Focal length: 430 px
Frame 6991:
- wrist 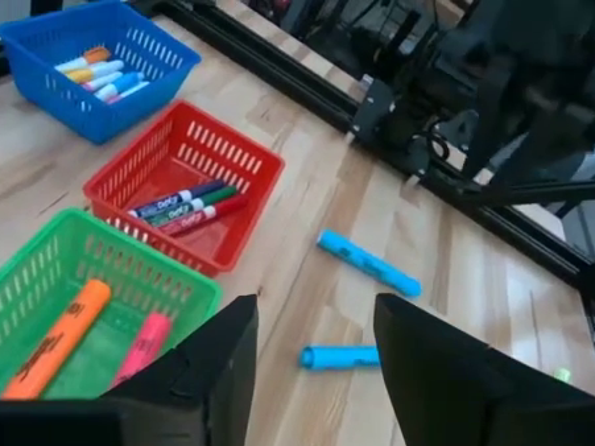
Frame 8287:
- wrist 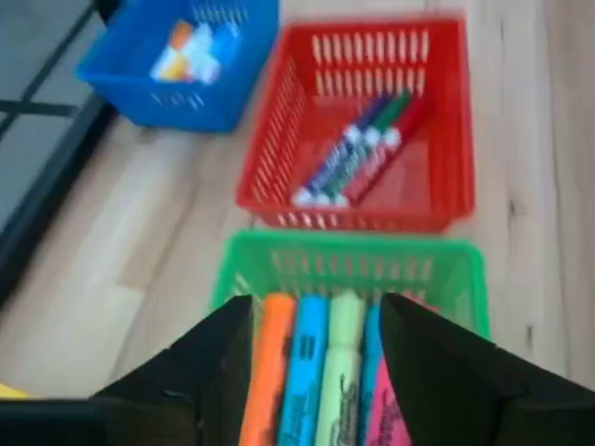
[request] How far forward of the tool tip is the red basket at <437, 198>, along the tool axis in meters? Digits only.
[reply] 0.140
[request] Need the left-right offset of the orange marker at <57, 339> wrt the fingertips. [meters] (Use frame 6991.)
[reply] left: 0.143
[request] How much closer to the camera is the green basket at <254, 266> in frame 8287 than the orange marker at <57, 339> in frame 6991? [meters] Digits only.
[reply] 0.040
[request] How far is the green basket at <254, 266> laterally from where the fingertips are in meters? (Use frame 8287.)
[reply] left: 0.024
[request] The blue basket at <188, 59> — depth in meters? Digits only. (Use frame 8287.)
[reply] 0.348
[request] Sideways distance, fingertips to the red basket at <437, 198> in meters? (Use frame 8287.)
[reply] right: 0.078
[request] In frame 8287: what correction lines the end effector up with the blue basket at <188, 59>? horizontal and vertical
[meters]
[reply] left: 0.087 / up: 0.076
